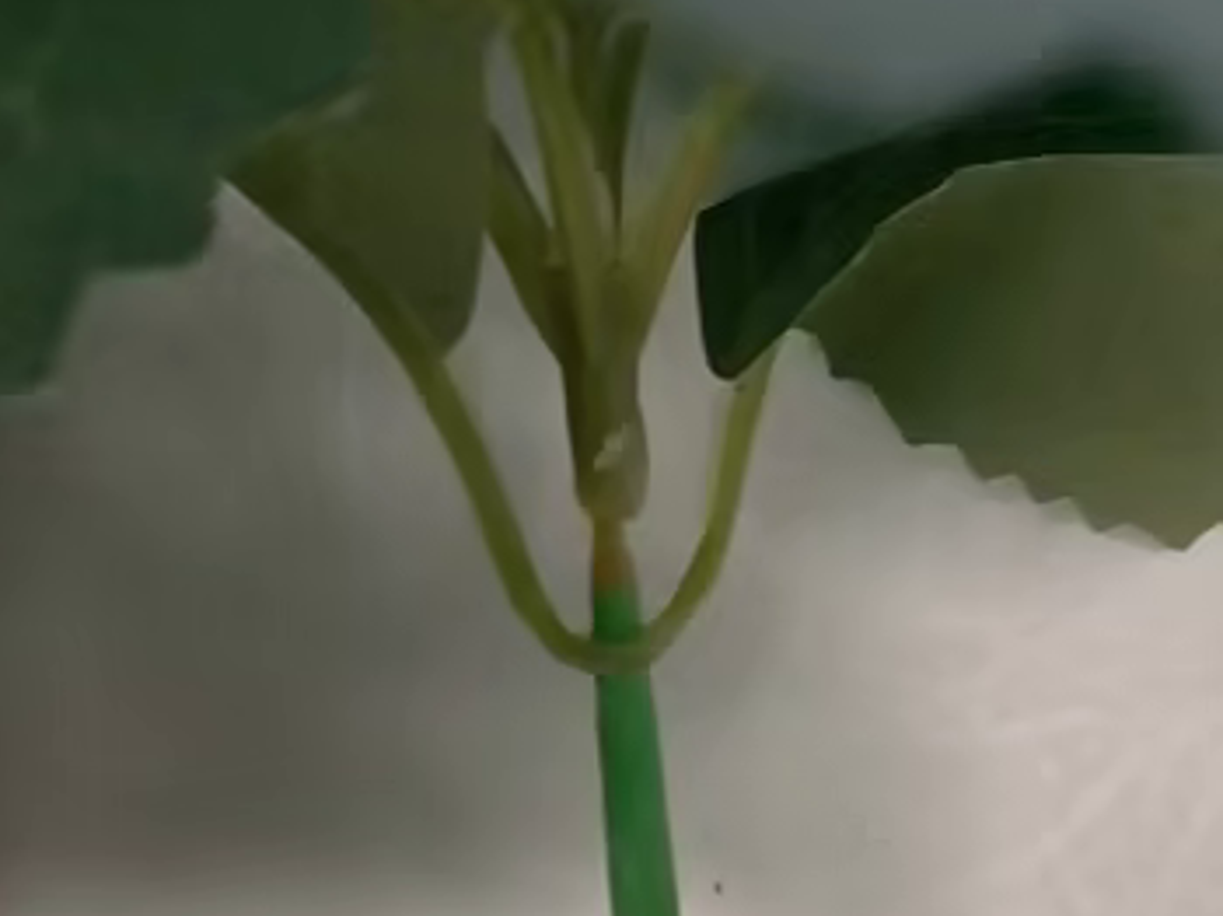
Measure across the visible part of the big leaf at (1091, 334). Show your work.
Physical span ≈ 3.0 cm
Endpoints: (1091, 159), (1091, 522)
Span in the image = 522 − 159 = 363 px
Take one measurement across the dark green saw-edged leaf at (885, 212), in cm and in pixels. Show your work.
Physical span ≈ 3.9 cm
Endpoints: (700, 302), (1153, 84)
Span in the image = √((1153 − 700)² + (302 − 84)²) = 503 px
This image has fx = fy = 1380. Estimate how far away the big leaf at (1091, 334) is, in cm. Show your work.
Distance from the camera = focal length × physical span ÷ span in the image = 1380 × 3.0 ÷ 363 = 11.4 cm
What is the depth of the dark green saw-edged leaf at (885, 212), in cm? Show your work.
Distance from the camera = focal length × physical span ÷ span in the image = 1380 × 3.9 ÷ 503 = 10.7 cm
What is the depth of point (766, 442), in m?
0.114
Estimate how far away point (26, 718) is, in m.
0.118
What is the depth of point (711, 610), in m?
0.116
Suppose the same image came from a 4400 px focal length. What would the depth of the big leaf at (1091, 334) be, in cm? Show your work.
Distance from the camera = focal length × physical span ÷ span in the image = 4400 × 3.0 ÷ 363 = 36.4 cm
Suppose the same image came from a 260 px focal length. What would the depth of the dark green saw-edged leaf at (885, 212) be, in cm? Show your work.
Distance from the camera = focal length × physical span ÷ span in the image = 260 × 3.9 ÷ 503 = 2.0 cm
